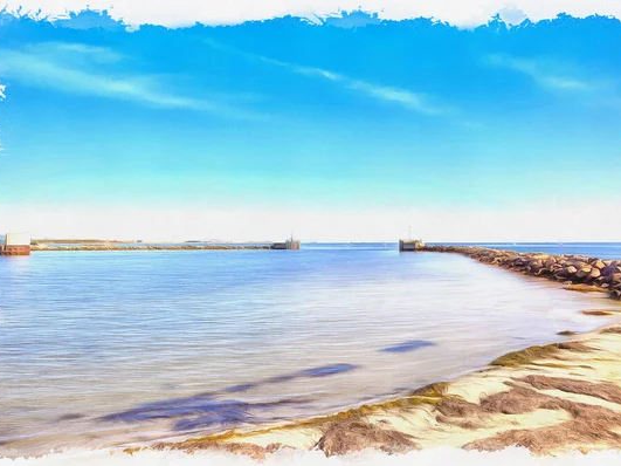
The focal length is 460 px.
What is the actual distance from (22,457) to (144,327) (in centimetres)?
707

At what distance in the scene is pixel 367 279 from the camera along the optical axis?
28155 millimetres

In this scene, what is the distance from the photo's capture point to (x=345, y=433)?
14.6ft

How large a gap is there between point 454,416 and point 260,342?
5.13 metres

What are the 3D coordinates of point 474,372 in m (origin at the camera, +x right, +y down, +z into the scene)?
(2.51, 2.15, 6.99)

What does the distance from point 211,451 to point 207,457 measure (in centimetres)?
42

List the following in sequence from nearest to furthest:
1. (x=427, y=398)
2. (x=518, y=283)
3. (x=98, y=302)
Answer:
(x=427, y=398) < (x=98, y=302) < (x=518, y=283)

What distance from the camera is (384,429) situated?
459 centimetres

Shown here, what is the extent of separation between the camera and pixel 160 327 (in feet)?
36.8

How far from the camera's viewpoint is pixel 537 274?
32102 millimetres

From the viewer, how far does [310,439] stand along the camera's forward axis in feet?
14.5

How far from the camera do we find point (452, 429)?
4623 millimetres

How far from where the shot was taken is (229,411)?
217 inches

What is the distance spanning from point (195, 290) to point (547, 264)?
25652mm

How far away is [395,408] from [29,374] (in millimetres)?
5573

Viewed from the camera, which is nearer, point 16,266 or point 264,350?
point 264,350

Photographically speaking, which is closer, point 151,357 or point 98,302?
point 151,357

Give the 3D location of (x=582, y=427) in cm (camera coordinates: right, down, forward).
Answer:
(267, 191, 445)

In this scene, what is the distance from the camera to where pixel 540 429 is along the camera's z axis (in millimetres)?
4455

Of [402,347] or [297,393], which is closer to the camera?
[297,393]

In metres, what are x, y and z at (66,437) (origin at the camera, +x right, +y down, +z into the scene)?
(-2.56, 2.14, 4.81)

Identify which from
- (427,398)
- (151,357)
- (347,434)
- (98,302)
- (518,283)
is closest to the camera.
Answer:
(347,434)

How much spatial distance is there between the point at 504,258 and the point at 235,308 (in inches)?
1648
